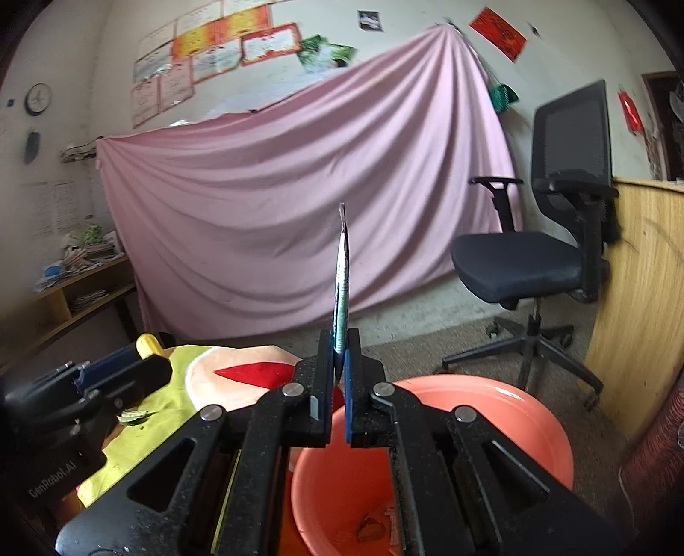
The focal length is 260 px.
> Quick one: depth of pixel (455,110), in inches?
35.6 in
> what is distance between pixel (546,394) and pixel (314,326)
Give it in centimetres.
104.7 cm
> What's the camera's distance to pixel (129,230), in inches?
36.9 in
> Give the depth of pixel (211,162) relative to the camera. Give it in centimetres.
94.3 cm
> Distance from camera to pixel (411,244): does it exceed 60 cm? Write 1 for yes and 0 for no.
1
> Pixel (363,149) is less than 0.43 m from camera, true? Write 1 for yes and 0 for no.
0
